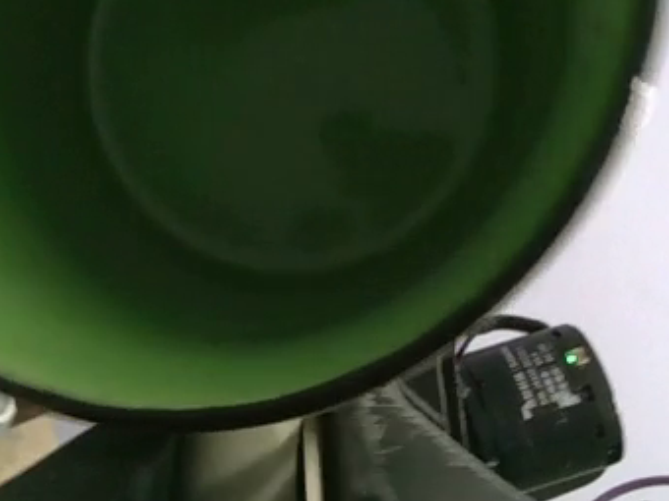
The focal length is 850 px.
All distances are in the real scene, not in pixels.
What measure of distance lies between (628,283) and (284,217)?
786 millimetres

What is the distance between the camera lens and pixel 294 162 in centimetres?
14.7

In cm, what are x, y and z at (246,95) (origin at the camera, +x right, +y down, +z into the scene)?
(-1.5, -2.7, 14.6)

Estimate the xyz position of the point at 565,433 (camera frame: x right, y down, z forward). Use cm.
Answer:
(8.3, 6.5, 30.8)

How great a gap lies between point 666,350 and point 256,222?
820mm

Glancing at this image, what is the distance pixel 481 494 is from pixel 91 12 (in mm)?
104

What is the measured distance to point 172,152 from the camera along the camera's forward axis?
0.482 feet

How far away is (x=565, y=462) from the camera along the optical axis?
0.311m

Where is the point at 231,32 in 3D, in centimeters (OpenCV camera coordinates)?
(-1.8, -3.8, 14.6)

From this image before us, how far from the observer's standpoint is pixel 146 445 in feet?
0.320

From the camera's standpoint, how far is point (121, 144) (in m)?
0.146

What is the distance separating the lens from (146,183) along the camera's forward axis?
0.146 m

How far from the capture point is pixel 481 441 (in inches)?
12.17

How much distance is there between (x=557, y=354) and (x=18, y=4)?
0.242 m

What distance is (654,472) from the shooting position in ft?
2.906

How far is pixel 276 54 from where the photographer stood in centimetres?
14.6
